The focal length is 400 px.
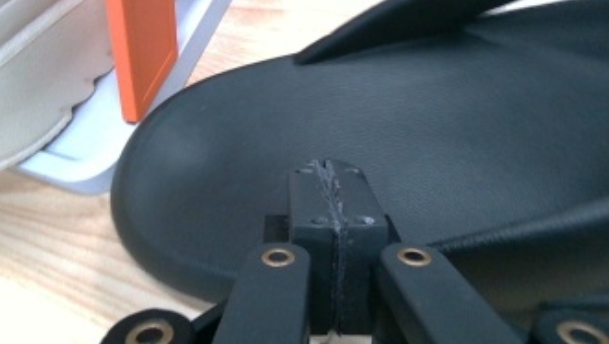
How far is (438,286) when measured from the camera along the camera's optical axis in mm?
64

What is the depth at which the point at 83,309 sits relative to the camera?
14.2 centimetres

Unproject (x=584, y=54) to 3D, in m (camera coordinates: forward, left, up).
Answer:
(0.140, -0.096, 0.040)

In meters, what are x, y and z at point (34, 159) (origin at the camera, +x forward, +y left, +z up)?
(0.160, 0.111, 0.005)

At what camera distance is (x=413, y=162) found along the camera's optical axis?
5.07 inches

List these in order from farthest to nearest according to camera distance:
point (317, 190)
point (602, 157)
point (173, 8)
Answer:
point (173, 8) → point (602, 157) → point (317, 190)

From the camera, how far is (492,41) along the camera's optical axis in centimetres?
15.9

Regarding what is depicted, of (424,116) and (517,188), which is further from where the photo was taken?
(424,116)

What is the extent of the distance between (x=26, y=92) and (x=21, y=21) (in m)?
0.03

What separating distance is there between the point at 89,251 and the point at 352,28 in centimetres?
13.6

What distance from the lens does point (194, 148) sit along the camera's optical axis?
0.15 meters

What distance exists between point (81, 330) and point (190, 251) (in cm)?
5.8

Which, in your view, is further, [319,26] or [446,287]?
[319,26]

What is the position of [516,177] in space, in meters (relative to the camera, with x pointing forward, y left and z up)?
(0.116, -0.060, -0.002)

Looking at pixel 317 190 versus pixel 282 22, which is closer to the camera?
pixel 317 190

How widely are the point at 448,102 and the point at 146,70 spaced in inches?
4.51

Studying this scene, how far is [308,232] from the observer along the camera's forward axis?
0.251ft

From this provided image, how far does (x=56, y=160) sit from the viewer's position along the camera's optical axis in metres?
0.16

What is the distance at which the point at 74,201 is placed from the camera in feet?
0.54

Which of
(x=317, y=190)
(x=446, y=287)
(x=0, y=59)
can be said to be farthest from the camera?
(x=0, y=59)

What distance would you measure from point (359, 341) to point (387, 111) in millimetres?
79

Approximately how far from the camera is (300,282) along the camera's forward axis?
0.212 feet

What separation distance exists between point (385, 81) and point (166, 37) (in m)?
0.09
